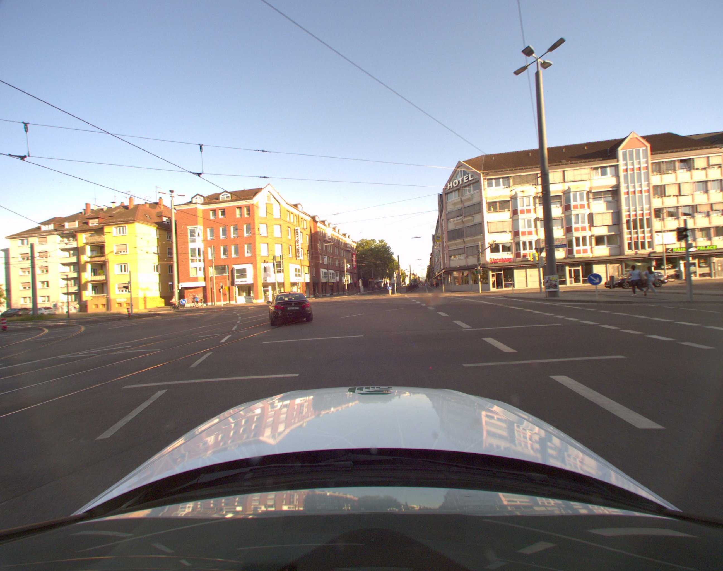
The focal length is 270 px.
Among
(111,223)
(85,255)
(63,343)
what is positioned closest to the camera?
(63,343)

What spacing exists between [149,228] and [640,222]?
7562 cm

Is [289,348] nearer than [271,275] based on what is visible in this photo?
Yes

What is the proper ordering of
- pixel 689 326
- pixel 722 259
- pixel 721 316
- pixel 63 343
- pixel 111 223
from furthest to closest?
pixel 111 223
pixel 722 259
pixel 63 343
pixel 721 316
pixel 689 326

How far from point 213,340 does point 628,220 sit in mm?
48420

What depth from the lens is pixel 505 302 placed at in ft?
53.0

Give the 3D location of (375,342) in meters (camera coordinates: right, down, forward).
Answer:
(0.25, 1.60, 7.41)

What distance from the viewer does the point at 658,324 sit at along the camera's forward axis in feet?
24.5

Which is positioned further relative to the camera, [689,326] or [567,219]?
[567,219]

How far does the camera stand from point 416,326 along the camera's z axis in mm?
9739

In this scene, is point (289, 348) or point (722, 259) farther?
point (722, 259)

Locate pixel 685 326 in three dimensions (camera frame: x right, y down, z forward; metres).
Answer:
(8.50, 1.12, 7.20)

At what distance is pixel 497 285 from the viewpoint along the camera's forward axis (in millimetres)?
43034

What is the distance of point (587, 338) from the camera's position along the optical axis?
6571 millimetres

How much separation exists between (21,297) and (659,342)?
86.2m

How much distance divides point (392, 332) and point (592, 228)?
41551mm

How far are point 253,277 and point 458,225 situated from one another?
34.0 metres

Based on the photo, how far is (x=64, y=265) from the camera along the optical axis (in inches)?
2045

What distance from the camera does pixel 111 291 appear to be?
46.3 metres

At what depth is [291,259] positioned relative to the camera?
1912 inches

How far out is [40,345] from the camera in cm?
1071

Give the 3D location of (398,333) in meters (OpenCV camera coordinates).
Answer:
(1.01, 1.53, 8.55)

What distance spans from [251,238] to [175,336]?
3661 cm
